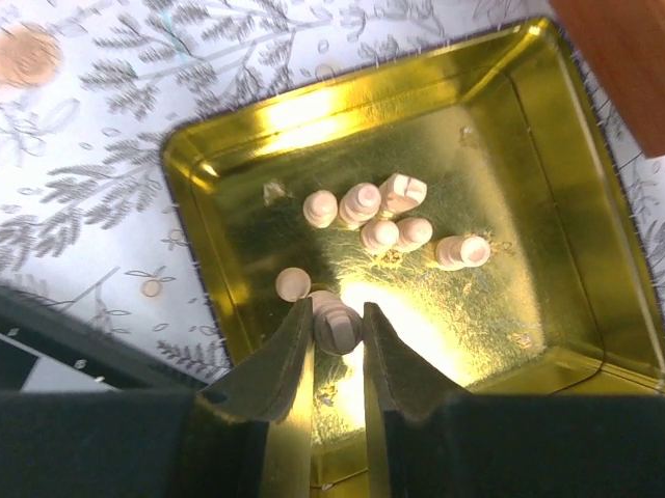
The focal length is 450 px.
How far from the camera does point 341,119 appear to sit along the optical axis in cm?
21.5

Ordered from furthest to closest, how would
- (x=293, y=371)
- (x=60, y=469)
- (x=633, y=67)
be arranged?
(x=633, y=67)
(x=293, y=371)
(x=60, y=469)

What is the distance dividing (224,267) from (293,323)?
0.10 meters

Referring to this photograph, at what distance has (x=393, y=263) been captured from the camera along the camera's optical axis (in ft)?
0.72

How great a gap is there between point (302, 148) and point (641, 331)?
6.86 inches

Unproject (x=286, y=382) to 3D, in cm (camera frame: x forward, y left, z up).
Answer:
(8.1, 0.8, -2.4)

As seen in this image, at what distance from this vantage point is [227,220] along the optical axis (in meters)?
0.22

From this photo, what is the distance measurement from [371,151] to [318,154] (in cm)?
2.6

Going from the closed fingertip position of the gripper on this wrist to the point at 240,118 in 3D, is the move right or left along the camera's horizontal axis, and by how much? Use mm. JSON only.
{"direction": "left", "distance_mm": 38}

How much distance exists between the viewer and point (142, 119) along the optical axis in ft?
0.71

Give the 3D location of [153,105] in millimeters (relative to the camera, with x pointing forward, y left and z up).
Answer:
(218, 86, 69)

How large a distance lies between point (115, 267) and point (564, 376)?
227mm

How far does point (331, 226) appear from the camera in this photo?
21.9 centimetres

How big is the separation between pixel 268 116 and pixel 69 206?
109 millimetres

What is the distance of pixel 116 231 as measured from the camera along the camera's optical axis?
215 millimetres

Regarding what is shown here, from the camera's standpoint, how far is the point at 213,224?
21.3 centimetres

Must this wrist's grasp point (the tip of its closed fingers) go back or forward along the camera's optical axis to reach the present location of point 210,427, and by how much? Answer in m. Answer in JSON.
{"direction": "back", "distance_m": 0.110}

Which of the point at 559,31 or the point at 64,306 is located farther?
the point at 64,306

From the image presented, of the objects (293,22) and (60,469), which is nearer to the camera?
(60,469)

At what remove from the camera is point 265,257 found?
8.52 inches

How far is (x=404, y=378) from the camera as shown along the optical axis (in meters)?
0.08

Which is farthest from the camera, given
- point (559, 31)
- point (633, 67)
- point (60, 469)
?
point (633, 67)

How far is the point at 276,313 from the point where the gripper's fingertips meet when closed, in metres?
0.07

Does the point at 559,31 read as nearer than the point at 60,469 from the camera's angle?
No

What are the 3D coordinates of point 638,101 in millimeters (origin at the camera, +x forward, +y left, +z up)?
(218, -154, 75)

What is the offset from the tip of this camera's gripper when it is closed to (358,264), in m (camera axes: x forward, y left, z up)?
(0.070, -0.010, 0.013)

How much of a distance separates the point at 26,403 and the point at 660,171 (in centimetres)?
28.9
